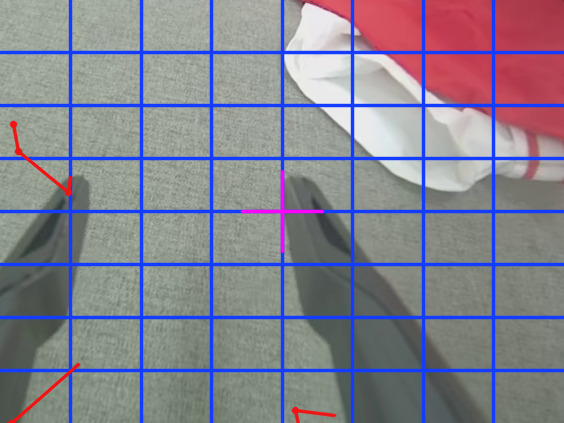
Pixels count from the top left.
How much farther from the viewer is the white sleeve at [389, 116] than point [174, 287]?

7.3 centimetres.

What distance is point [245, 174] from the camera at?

19.9 centimetres.

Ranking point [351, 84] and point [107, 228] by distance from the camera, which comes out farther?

Point [351, 84].

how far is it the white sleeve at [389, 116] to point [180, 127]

9.9 centimetres.

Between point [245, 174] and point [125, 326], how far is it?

7.9 centimetres.

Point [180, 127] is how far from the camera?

20.1 centimetres.

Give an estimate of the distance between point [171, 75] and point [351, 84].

8.8 centimetres.

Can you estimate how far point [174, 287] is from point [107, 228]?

3.2 centimetres.

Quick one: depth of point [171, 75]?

21.8 centimetres.

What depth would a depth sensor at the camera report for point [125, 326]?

15.1 centimetres.

